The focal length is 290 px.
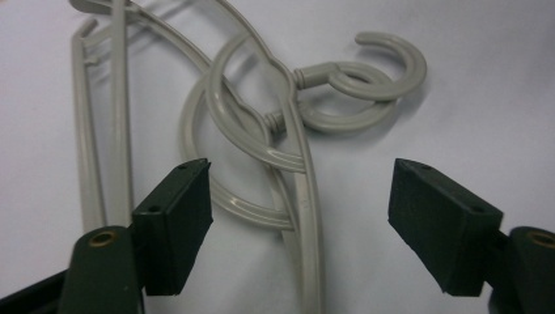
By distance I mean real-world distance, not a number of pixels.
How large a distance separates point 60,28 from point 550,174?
15.86 inches

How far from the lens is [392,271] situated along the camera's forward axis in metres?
0.138

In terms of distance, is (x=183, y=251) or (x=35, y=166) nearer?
(x=183, y=251)

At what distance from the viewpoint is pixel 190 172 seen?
0.294ft

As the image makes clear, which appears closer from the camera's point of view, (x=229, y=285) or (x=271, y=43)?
(x=229, y=285)

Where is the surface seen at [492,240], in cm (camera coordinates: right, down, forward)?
(5.2, 2.0, 6.8)

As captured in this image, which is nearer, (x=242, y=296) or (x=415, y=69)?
(x=242, y=296)

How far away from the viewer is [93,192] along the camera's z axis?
17.5 centimetres

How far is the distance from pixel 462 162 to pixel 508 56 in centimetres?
9.6

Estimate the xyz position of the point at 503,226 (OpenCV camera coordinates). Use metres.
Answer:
(0.113, 0.035, 0.142)

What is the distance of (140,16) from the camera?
24.5 cm

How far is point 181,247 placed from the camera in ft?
0.238

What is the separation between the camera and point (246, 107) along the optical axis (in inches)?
7.31

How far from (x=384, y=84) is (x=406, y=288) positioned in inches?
4.67

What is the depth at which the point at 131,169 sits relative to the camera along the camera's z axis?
185mm

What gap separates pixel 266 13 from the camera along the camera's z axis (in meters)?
0.251

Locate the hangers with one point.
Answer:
(288, 131)

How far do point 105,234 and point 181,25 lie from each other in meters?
0.242
